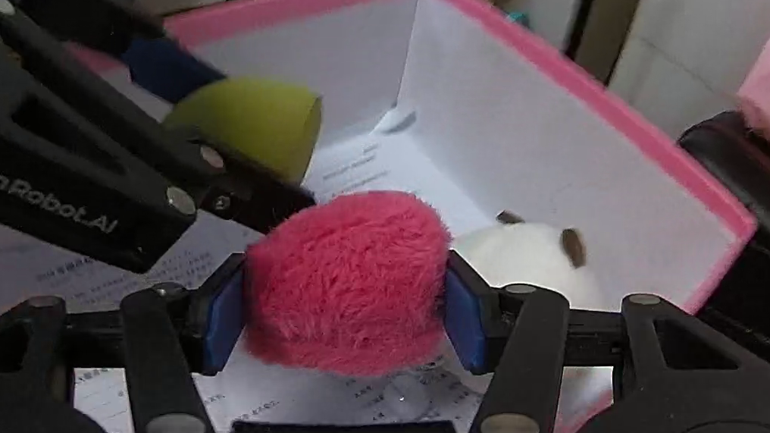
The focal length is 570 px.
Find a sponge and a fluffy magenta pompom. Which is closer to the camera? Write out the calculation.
Sponge: at (266, 119), depth ≈ 16.9 cm
Fluffy magenta pompom: at (346, 283), depth ≈ 12.5 cm
Depths: 12.5 < 16.9
Closer: fluffy magenta pompom
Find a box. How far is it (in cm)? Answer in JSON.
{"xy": [447, 102], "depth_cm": 30.2}
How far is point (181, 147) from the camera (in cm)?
12.8
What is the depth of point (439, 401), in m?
0.22
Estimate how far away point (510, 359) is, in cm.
7.4
